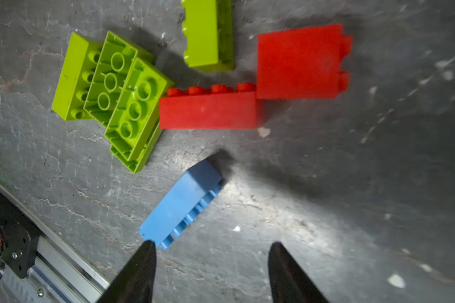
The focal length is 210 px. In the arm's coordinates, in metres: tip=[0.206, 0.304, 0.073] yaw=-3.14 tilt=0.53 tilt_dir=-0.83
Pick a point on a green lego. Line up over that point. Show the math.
Green lego: at (83, 52)
Going straight down, the gripper lands at: (249, 200)
Error right in the picture ≈ -0.120 m
Error up in the picture ≈ 0.100 m
Picture right, in the arm's axes = (cos(yaw), sin(yaw)) = (cos(-3.14), sin(-3.14)) = (-1.000, -0.002)
Picture up, in the arm's axes = (-sin(yaw), cos(yaw)) = (0.002, -1.000)
Move = error right * picture right + error up * picture up = -0.120 * (-1.000, -0.002) + 0.100 * (0.002, -1.000) = (0.120, -0.100) m
New position = tip + move = (0.206, 0.304) + (0.120, -0.100) = (0.326, 0.204) m
Distance to move = sqrt(0.120^2 + (-0.100)^2) = 0.156 m
Lined up already (within 0.02 m)? 0.156 >= 0.02, so no
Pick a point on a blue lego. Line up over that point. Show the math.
Blue lego: at (198, 186)
Going straight down, the gripper lands at: (249, 200)
Error right in the picture ≈ -0.025 m
Error up in the picture ≈ 0.016 m
Picture right, in the arm's axes = (cos(yaw), sin(yaw)) = (cos(-3.14), sin(-3.14)) = (-1.000, -0.002)
Picture up, in the arm's axes = (-sin(yaw), cos(yaw)) = (0.002, -1.000)
Move = error right * picture right + error up * picture up = -0.025 * (-1.000, -0.002) + 0.016 * (0.002, -1.000) = (0.025, -0.016) m
New position = tip + move = (0.206, 0.304) + (0.025, -0.016) = (0.231, 0.288) m
Distance to move = sqrt(0.025^2 + (-0.016)^2) = 0.030 m
Lined up already (within 0.02 m)? 0.030 >= 0.02, so no
